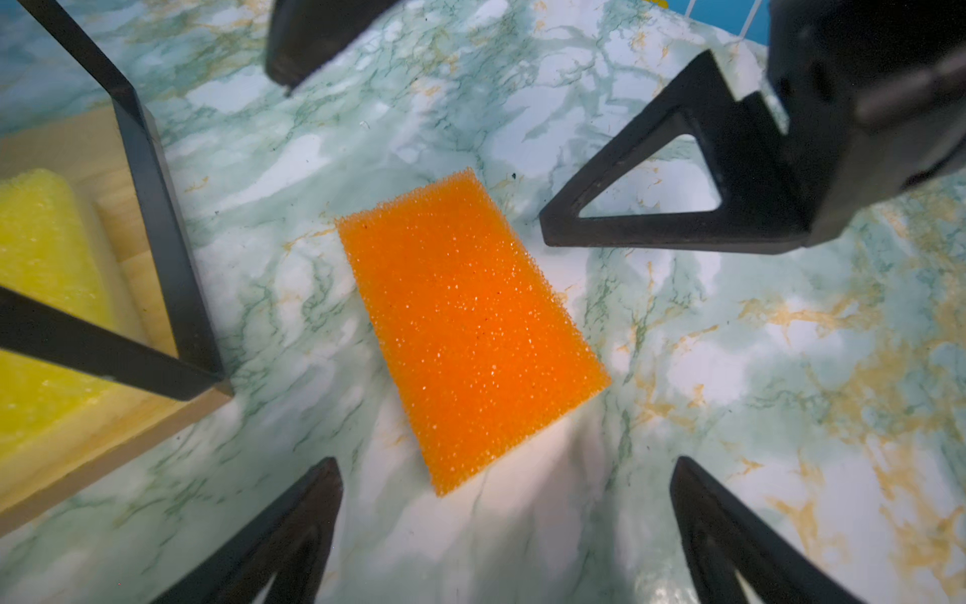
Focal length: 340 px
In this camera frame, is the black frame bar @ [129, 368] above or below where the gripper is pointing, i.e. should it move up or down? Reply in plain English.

Up, in the camera frame.

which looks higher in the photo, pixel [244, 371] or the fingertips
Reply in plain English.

In the photo, pixel [244, 371] appears higher than the fingertips.

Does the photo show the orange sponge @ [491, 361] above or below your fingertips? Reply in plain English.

In the photo, the orange sponge @ [491, 361] is above the fingertips.

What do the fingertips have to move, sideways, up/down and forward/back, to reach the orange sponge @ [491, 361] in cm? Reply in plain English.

0.4 centimeters left, 1.0 centimeters up and 3.4 centimeters forward, gripper frame.

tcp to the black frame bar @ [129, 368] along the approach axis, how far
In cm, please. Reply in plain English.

Around 1.4 centimeters forward.

